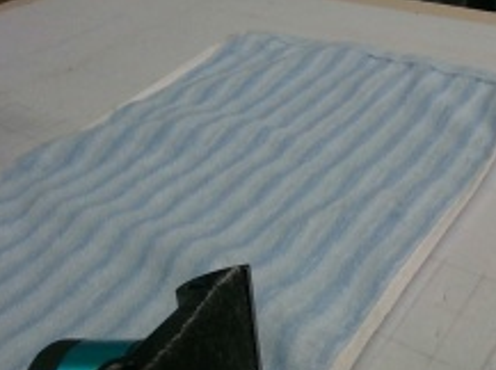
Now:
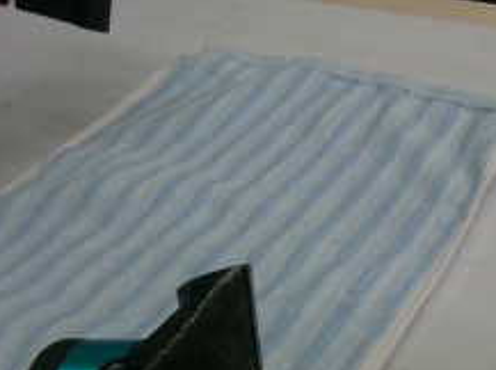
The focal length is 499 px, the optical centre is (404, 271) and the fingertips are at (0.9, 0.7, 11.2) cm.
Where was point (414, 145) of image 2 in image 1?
[443, 106]
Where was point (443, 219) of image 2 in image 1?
[470, 158]
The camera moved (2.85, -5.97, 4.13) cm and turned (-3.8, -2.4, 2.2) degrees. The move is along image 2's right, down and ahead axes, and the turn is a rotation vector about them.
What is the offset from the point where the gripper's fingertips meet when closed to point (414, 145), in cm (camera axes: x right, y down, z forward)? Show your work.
In image 1: (443, 106)
Lens distortion: small
Corrected for the turn = (443, 106) rotated by (3.8, 2.4, -2.2) degrees = (458, 66)
Shift in y = 66 - 145 = -79 px
Pixels from centre = 66 - 271 = -205 px
Depth = (focal length × move down - pixels from centre × move ahead) / shift = (499 × (-5.97) - (-205) × 4.13) / (-79) = (-2979.03 - (-846.65)) / (-79) = -2132.38 / (-79) = 27.0 cm
Right of the camera = (x - centre x) × depth / focal length = (414 - 404) × 27.0 / 499 = 0.5 cm
Down from the camera = (y - centre y) × depth / focal length = (145 - 271) × 27.0 / 499 = -6.8 cm
Offset = (right, down, depth) - fingertips = (0.5, -6.8, 27.0) - (0.9, 0.7, 11.2) = (-0.4, -7.5, 15.8) cm
Would the fingertips close on that exact spot? no
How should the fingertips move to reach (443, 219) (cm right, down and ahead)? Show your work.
In image 1: (470, 158)
Lens distortion: small
Corrected for the turn = (470, 158) rotated by (3.8, 2.4, -2.2) degrees = (488, 119)
Shift in y = 119 - 219 = -100 px
Pixels from centre = 119 - 271 = -152 px
Depth = (focal length × move down - pixels from centre × move ahead) / shift = (499 × (-5.97) - (-152) × 4.13) / (-100) = (-2979.03 - (-627.76)) / (-100) = -2351.27 / (-100) = 23.5 cm
Right of the camera = (x - centre x) × depth / focal length = (443 - 404) × 23.5 / 499 = 1.8 cm
Down from the camera = (y - centre y) × depth / focal length = (219 - 271) × 23.5 / 499 = -2.4 cm
Offset = (right, down, depth) - fingertips = (1.8, -2.4, 23.5) - (0.9, 0.7, 11.2) = (0.9, -3.1, 12.3) cm
Would the fingertips close on that exact spot? no
